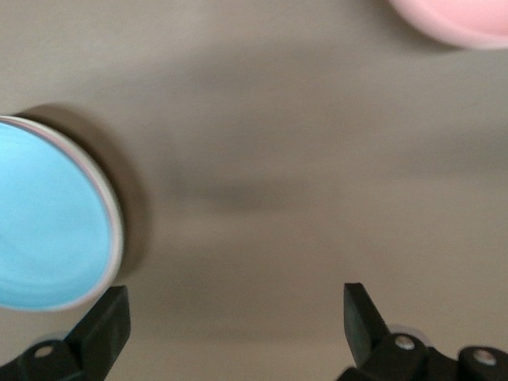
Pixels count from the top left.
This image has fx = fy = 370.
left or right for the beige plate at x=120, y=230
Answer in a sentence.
The beige plate at x=120, y=230 lies to the gripper's left.
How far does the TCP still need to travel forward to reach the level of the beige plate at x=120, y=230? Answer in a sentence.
Along the tool axis, the beige plate at x=120, y=230 sits beyond the tool tip by 14.0 centimetres.
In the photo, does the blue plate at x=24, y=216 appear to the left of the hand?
yes
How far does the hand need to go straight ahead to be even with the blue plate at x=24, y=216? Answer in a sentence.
In the pointing direction, the distance still to close between the jaws and the blue plate at x=24, y=216 is 16.4 centimetres.
